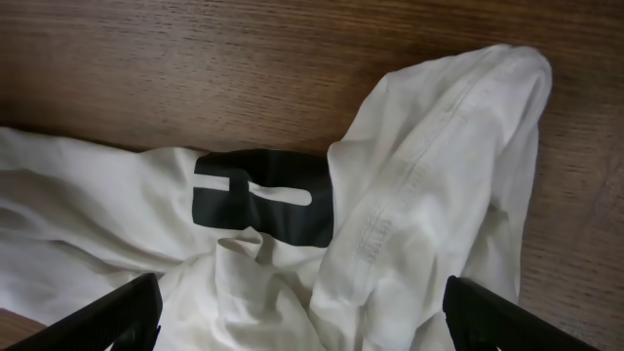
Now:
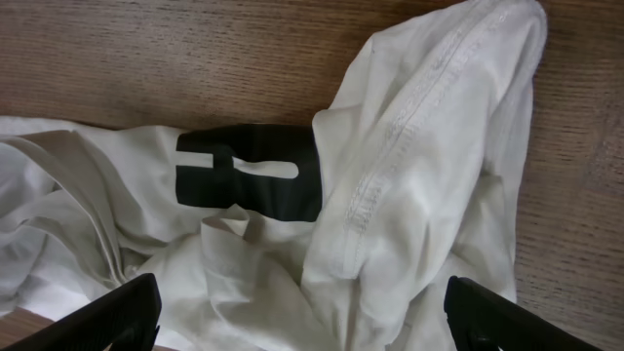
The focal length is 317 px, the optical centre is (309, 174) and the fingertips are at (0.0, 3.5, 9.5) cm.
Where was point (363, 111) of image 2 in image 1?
[376, 145]
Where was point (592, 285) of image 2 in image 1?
[596, 320]
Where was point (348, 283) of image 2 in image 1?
[356, 310]
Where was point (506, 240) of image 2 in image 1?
[511, 274]
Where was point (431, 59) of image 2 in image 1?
[442, 103]
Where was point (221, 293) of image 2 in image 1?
[230, 314]
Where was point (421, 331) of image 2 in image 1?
out of view
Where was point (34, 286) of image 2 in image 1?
[42, 295]
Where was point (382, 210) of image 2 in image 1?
[392, 241]
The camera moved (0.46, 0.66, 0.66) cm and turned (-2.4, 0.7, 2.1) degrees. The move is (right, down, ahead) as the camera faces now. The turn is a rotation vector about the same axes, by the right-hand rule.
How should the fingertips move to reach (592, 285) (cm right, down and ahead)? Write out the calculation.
Match in image 1: (596, 320)
Lens distortion: small
Without the rotation = (596, 320) rotated by (2.4, -0.7, -2.1) degrees = (589, 293)
Parallax in y = 293 - 285 = 8 px, too small to triangulate
Depth by eye ~ 15.4 cm
Right of the camera ~ 13.9 cm
Down from the camera ~ 5.4 cm
From the fingertips = (right, down, depth) - fingertips = (13.9, 5.4, 15.4) - (0.0, 3.5, 9.5) = (13.9, 1.9, 5.9) cm
If I closed now, would that point be between the fingertips? no
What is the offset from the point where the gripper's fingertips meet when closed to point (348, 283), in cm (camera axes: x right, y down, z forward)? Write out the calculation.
Match in image 1: (356, 310)
Lens distortion: small
Without the rotation = (356, 310) rotated by (2.4, -0.7, -2.1) degrees = (356, 293)
Parallax in y = 293 - 283 = 10 px
Pixels from centre = 293 - 174 = 119 px
Depth = (focal length * move down - pixels from centre * move ahead) / parallax = (317 * 0.66 - 119 * 0.66) / 10 = (209.22 - 78.54) / 10 = 130.68 / 10 = 13.1 cm
Right of the camera = (x - centre x) * depth / focal length = (348 - 309) * 13.1 / 317 = 1.6 cm
Down from the camera = (y - centre y) * depth / focal length = (283 - 174) * 13.1 / 317 = 4.5 cm
From the fingertips = (right, down, depth) - fingertips = (1.6, 4.5, 13.1) - (0.0, 3.5, 9.5) = (1.6, 1.0, 3.6) cm
If I closed now, would that point be between the fingertips? no
